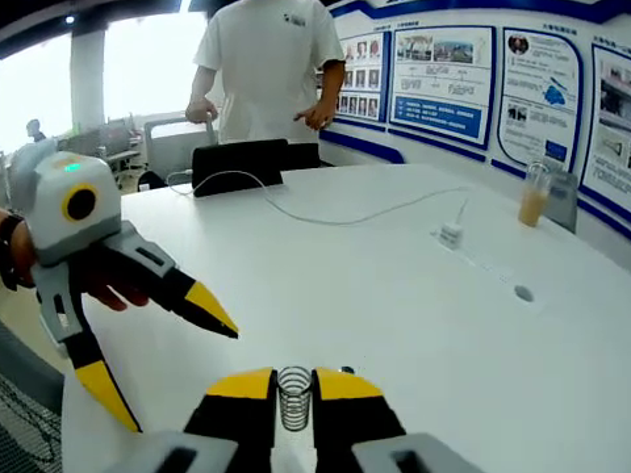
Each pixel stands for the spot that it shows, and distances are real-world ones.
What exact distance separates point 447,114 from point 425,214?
210.0 cm

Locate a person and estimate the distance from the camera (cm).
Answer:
(266, 61), 82.2 cm

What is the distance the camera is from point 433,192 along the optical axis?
753mm

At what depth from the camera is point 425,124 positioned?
2.40 metres

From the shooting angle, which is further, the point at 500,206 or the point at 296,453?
the point at 500,206

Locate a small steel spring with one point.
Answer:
(293,397)

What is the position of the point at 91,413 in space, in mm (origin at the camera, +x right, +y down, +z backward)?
(-191, 156, -142)

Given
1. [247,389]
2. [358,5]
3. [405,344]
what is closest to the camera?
[247,389]

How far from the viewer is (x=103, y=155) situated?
251.2 cm

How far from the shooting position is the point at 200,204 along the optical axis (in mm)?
563

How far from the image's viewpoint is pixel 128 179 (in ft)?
10.08

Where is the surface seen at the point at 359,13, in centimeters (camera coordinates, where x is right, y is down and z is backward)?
(61.0, -277.2, -259.6)

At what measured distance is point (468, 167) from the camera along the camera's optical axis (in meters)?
2.11

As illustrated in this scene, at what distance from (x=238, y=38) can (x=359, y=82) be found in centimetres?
269.3

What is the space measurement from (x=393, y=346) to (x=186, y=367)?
208 millimetres

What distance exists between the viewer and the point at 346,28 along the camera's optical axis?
9.455 ft

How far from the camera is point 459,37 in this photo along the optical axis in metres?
1.70

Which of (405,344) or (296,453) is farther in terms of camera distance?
(405,344)

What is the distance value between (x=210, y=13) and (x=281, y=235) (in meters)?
4.83
